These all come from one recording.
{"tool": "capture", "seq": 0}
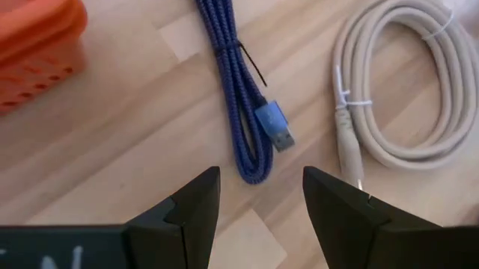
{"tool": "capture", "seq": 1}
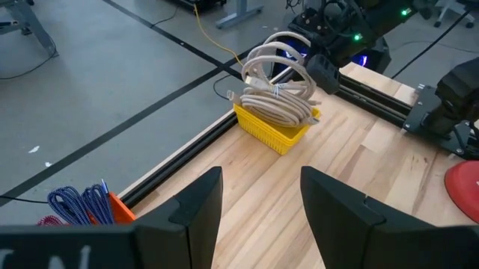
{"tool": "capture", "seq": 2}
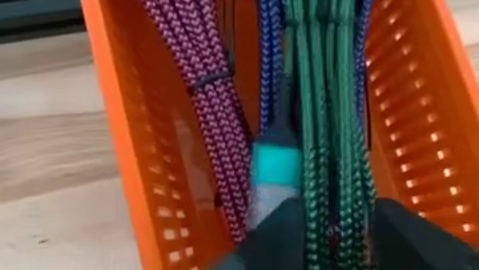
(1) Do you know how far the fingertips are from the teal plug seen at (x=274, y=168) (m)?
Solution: Roughly 0.022 m
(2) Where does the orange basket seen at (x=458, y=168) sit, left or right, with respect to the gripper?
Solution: Right
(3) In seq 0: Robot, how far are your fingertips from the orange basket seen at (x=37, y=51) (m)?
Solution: Roughly 0.095 m
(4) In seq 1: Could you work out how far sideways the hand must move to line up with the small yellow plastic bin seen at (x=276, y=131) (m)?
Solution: 0.057 m right
